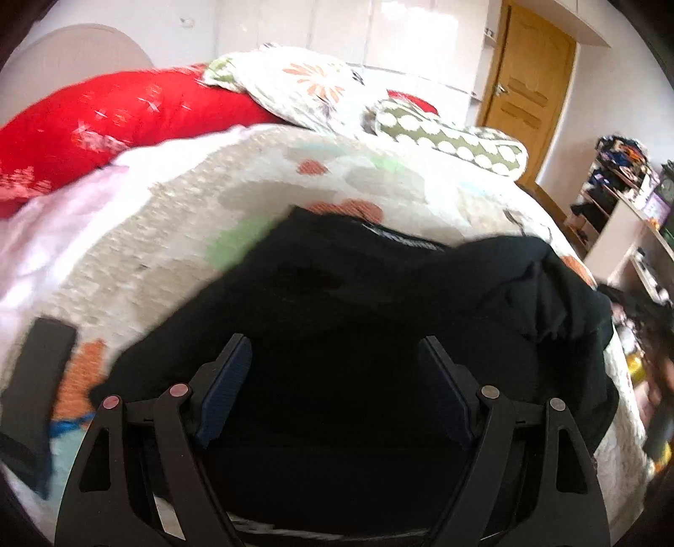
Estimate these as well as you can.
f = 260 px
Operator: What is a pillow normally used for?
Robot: It is used to support the head while resting or sleeping.
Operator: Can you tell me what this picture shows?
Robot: A black garment lies spread on a bed with a patterned cover and several pillows, with dark gripper jaws in the foreground and a wooden door behind.
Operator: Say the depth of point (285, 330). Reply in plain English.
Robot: Its depth is about 14.2 cm.
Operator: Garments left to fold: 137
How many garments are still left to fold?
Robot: 137 garments
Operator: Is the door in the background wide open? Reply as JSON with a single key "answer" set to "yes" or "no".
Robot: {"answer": "no"}
